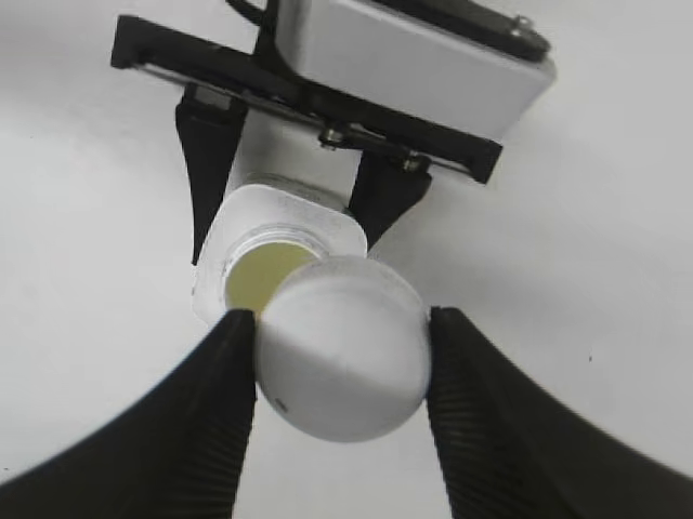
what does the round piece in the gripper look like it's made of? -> It looks like white plastic.
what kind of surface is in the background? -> A plain, whitish, smooth-looking surface.
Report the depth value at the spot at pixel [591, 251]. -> Maybe 12.7 in.
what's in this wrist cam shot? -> A gripper with dark fingers holds a round white cap-like piece near a white container with a round, yellowish opening, which is held between the black jaws of another device.
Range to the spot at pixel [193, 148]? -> It's 7.8 in away.
